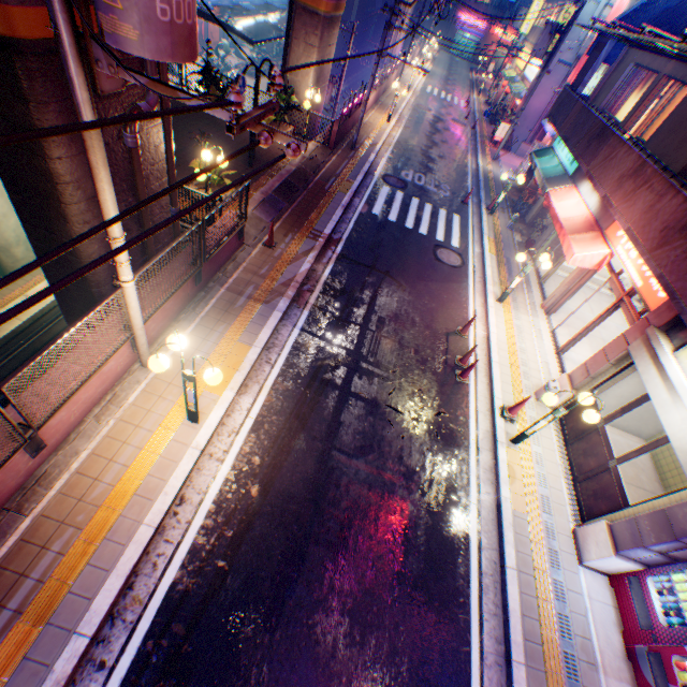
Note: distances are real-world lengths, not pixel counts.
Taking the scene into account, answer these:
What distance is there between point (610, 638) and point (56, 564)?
9396 mm

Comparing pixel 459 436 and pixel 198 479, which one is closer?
pixel 198 479

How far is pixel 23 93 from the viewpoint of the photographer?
4.88 meters

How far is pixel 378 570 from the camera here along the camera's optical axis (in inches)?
243

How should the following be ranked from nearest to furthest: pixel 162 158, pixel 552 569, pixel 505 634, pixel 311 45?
pixel 505 634, pixel 552 569, pixel 162 158, pixel 311 45

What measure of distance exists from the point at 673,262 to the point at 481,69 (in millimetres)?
72725

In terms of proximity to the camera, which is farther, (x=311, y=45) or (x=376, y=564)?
(x=311, y=45)

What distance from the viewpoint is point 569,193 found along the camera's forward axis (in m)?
13.2

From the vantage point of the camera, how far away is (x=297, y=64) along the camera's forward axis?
15.4 m

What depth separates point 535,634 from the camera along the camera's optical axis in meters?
6.01

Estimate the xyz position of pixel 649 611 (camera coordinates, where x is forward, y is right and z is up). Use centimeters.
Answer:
(608, 542, -474)

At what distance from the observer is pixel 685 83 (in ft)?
33.0

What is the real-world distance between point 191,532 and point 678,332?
33.3 ft

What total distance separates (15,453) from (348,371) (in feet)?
20.5

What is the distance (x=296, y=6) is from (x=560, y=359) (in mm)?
17162

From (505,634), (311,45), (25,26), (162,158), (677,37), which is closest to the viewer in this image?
(25,26)

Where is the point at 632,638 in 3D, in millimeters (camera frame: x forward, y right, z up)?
(6176, 5201, -5298)

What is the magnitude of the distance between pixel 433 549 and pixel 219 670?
13.1ft

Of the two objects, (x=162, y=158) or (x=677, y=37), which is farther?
(x=677, y=37)

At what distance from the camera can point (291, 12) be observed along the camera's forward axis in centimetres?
1486

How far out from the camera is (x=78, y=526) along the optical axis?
5.24 m

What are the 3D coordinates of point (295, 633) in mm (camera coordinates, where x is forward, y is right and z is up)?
(5301, -737, -4481)

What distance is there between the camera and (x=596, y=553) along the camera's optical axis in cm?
677
